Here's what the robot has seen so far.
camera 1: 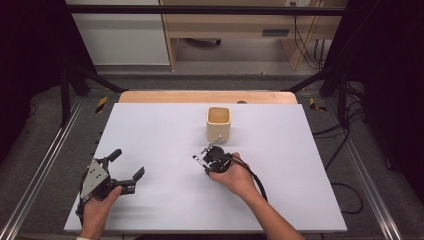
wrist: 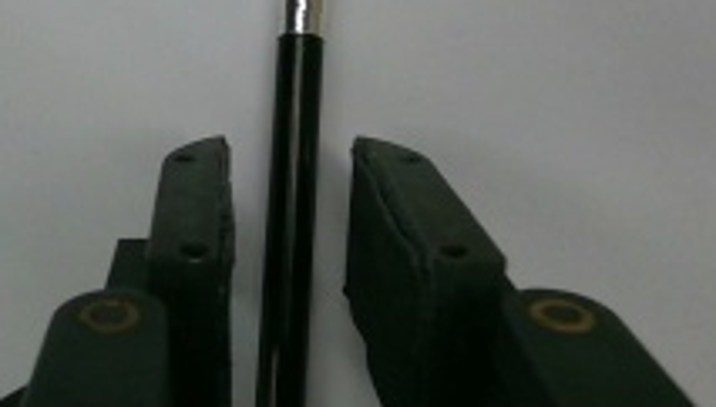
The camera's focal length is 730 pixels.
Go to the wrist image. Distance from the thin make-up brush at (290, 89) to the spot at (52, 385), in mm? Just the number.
70
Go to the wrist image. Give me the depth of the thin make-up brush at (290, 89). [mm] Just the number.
118
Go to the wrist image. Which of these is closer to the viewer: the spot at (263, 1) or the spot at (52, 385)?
spot at (52, 385)
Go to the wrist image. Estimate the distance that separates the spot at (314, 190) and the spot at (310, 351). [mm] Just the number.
25
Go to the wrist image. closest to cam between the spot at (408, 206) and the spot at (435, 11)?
spot at (408, 206)
